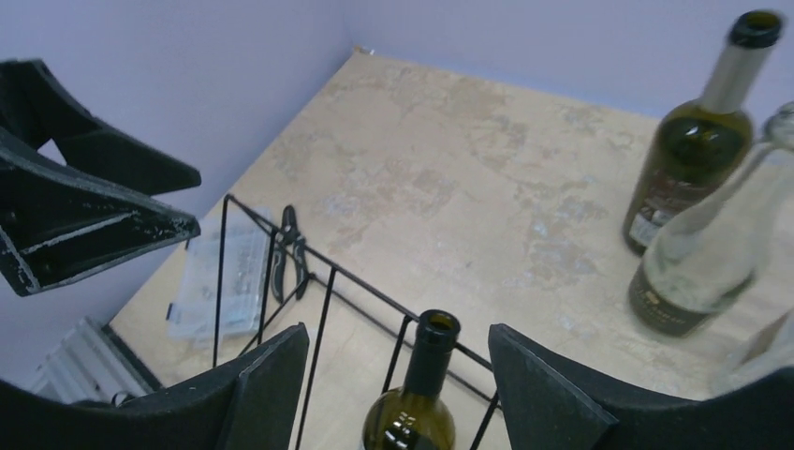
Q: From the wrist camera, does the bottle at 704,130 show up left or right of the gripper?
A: Right
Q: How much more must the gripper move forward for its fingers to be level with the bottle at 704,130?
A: Around 8.3 inches
